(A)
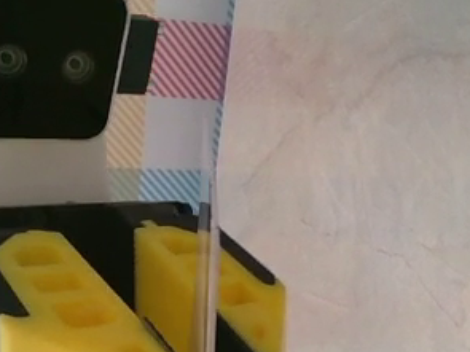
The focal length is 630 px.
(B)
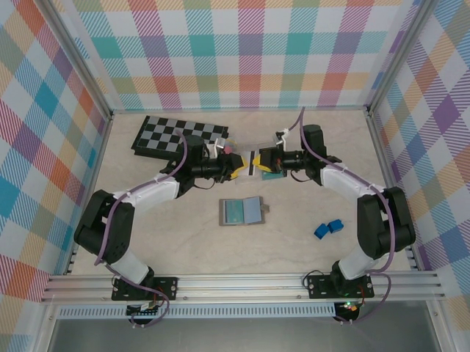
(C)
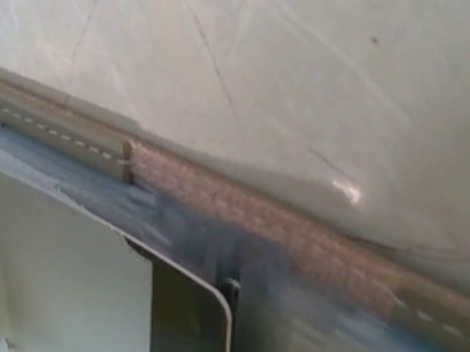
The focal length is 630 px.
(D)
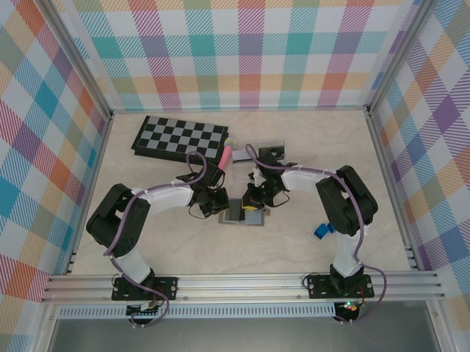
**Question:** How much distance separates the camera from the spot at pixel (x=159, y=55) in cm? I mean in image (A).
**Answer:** 72.2

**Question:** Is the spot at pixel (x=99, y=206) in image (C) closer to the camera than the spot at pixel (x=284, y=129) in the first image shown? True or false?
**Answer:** True

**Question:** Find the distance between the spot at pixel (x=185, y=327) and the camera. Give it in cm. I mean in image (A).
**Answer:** 14.0

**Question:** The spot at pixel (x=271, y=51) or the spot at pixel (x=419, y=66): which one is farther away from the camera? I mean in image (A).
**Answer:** spot at pixel (x=271, y=51)

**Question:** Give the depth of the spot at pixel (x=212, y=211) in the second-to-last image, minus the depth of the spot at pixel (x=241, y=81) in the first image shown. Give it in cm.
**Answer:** -57.0

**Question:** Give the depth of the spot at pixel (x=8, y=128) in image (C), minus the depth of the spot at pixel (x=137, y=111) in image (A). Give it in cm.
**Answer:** -62.4

